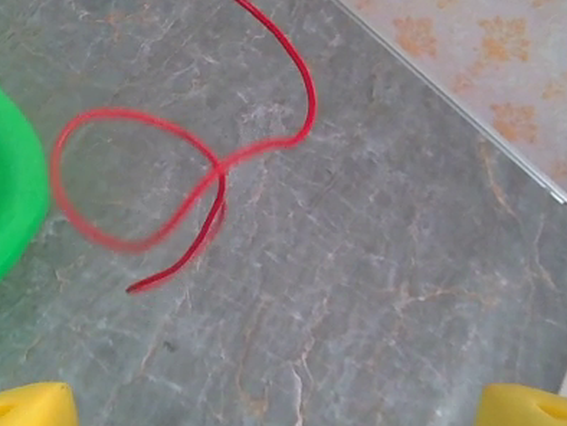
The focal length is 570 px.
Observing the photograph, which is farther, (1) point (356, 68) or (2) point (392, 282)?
(1) point (356, 68)

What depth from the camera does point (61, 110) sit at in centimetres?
37.5

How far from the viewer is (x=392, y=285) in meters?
0.412

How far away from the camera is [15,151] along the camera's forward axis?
0.245 m

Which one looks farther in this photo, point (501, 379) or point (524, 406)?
point (501, 379)

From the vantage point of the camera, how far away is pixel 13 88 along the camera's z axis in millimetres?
369

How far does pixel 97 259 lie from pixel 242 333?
99 mm

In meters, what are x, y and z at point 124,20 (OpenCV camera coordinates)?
(-0.124, -0.150, 0.434)

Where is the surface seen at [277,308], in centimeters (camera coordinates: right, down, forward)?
(-0.4, 6.2, 36.8)

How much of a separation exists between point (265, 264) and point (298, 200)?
0.199 feet

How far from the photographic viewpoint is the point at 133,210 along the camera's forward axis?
36.1 cm

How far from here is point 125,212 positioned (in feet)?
1.176

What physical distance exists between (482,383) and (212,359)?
7.72 inches

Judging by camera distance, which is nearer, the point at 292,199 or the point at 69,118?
the point at 69,118

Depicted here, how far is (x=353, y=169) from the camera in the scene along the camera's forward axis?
0.452 meters

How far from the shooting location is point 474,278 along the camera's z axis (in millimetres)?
446

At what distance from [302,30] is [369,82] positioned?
0.250 ft
